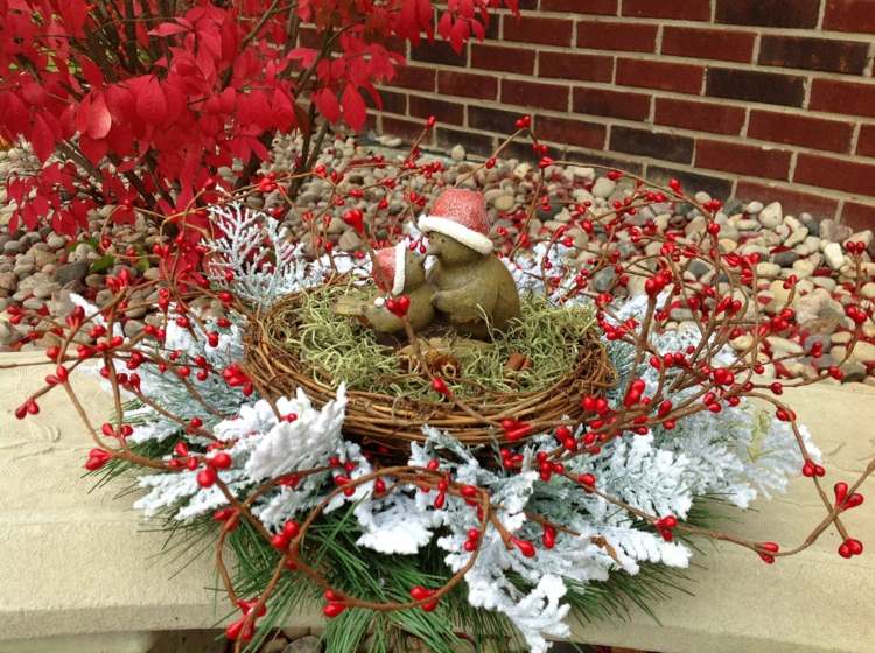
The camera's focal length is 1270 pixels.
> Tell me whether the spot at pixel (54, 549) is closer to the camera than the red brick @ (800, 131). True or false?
true
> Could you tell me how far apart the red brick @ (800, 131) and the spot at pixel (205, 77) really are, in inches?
39.6in
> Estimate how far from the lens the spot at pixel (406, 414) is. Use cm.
105.7cm, roughly.
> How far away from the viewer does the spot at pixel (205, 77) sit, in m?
I'd say 1.365m.
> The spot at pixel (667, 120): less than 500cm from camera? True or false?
true
